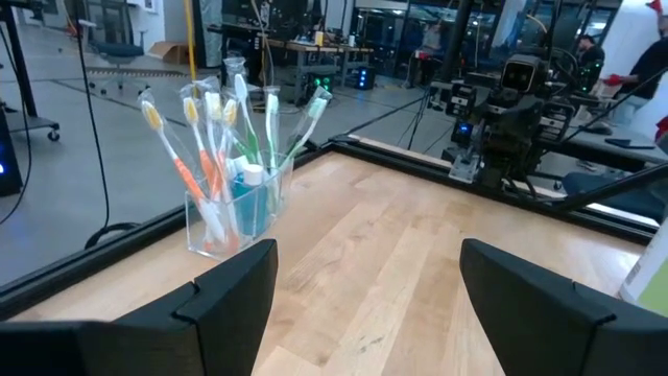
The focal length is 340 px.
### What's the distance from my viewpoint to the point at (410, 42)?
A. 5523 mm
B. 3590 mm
A

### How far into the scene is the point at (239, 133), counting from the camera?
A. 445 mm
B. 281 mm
A

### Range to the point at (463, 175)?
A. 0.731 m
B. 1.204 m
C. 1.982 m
A

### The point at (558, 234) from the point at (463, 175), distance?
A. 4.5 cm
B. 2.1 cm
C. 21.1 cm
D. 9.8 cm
C

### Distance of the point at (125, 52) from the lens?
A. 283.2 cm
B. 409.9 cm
B

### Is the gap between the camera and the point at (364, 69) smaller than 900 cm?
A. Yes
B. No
A

